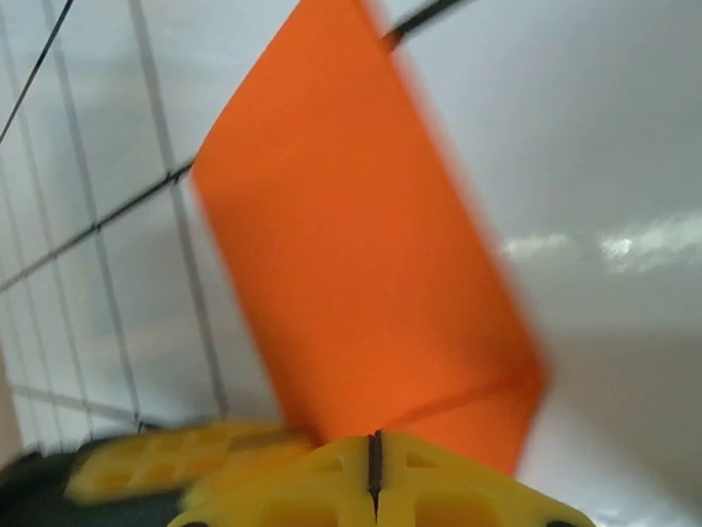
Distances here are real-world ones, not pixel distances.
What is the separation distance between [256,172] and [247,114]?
0.017 meters

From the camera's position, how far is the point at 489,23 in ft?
0.310

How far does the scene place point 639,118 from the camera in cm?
7.9

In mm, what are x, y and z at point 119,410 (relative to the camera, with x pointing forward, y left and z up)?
(300, 128, -81)

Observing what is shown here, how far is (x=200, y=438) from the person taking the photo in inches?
6.35

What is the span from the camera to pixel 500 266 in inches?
3.98

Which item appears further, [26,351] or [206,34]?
[26,351]

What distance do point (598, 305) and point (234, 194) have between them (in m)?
0.115

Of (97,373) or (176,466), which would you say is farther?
(97,373)

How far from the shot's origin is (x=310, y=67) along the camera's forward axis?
13.1 centimetres

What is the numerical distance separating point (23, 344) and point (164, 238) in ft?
1.165

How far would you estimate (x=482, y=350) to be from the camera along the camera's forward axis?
10.7 cm

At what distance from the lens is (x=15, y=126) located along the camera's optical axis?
1.212 ft

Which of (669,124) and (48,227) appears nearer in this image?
(669,124)

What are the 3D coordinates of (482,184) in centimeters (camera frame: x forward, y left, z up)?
(10.1, -2.5, 1.5)

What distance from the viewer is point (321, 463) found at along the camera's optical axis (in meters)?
0.079

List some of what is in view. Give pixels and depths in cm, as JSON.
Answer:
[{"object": "paper", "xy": [351, 275], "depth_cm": 13.3}]

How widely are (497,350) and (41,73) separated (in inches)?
12.06
